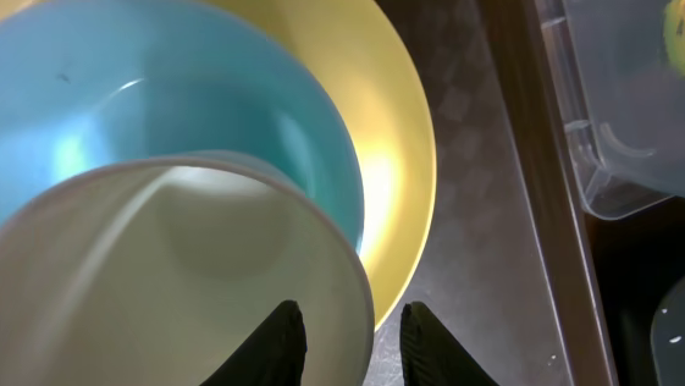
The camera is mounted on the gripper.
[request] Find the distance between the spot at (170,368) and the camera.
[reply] About 124mm from the camera.
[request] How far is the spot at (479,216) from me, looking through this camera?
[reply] 177mm or so.
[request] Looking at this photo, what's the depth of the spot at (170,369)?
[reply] Maybe 124mm.
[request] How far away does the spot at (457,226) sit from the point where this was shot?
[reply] Its depth is about 176mm.
